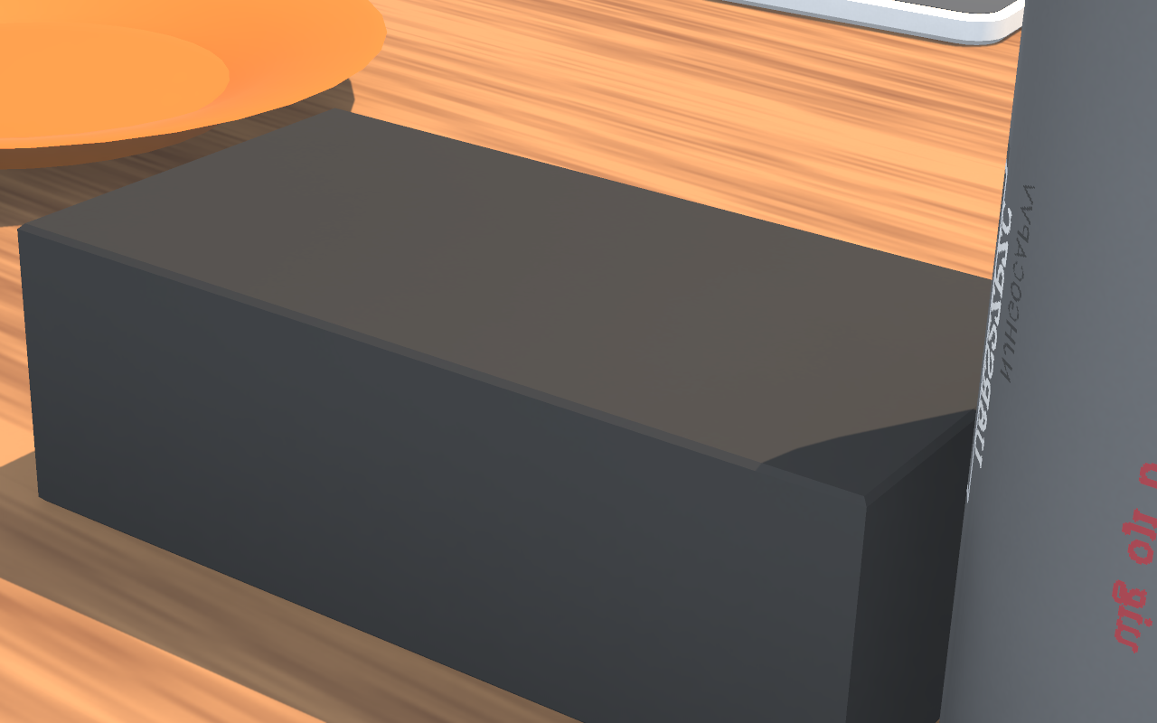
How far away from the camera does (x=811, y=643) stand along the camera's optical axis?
0.829 feet

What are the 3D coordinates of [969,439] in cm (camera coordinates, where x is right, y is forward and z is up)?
(4.7, 26.3, -0.9)

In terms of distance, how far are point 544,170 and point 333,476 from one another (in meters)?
0.07

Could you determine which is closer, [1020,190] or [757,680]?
[1020,190]

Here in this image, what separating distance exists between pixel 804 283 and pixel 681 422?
47 mm

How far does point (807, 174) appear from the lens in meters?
0.47

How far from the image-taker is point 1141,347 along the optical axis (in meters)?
0.21

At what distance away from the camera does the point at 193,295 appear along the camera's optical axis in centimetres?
29.3

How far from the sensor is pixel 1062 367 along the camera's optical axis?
0.22m

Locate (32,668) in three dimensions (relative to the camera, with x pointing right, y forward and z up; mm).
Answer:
(-71, 286, -40)

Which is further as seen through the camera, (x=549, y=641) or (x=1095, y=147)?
(x=549, y=641)

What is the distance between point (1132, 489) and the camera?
0.22 metres

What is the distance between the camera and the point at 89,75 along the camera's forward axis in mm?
502

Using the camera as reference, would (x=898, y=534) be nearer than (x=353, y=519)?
Yes

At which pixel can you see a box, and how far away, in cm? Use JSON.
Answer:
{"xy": [522, 419], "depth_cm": 26.7}

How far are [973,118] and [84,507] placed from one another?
0.26 metres

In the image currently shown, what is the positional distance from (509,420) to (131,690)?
0.06 meters

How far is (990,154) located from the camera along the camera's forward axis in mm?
485
